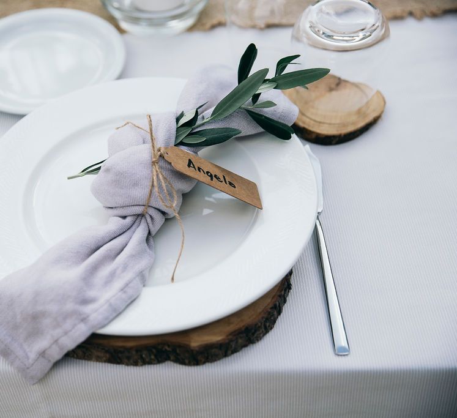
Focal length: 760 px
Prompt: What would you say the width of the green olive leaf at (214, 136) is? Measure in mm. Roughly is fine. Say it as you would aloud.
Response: fourteen millimetres

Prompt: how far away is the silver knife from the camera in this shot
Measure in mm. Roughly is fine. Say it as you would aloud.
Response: six hundred ten millimetres

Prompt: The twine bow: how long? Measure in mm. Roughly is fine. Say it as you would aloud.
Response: one hundred thirty millimetres

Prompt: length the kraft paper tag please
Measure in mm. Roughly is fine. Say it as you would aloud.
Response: eighty-eight millimetres

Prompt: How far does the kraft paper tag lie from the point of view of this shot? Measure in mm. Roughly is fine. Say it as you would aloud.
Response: six hundred three millimetres

